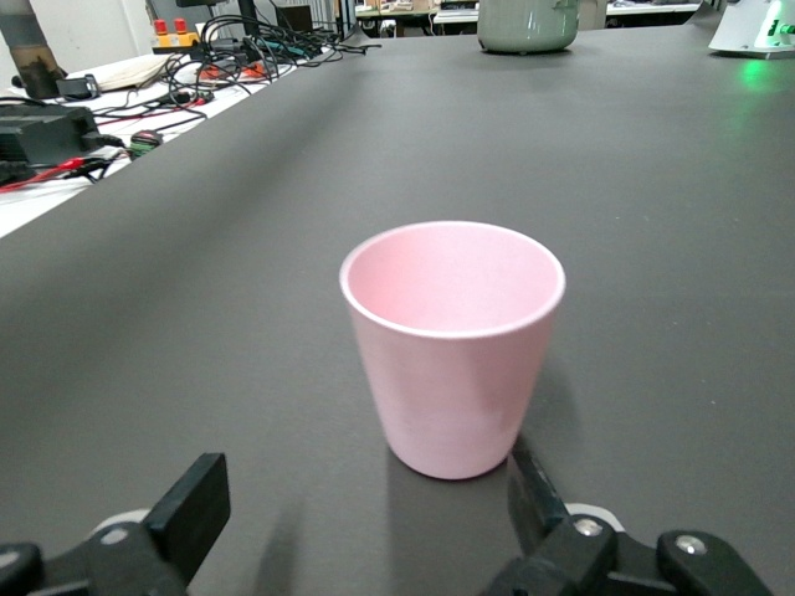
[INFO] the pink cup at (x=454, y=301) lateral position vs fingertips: Right: 3.3 centimetres.
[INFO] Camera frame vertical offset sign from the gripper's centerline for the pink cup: Up.
